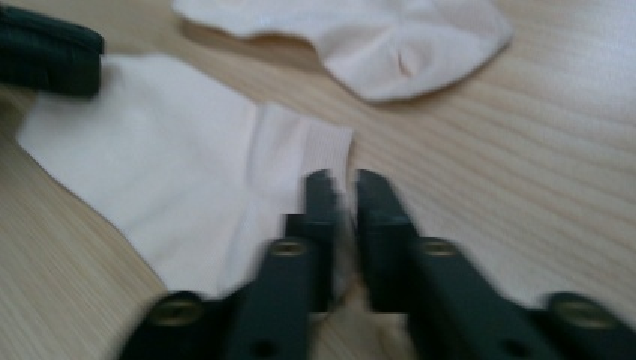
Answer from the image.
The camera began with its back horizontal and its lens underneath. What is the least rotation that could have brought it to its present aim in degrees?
30 degrees
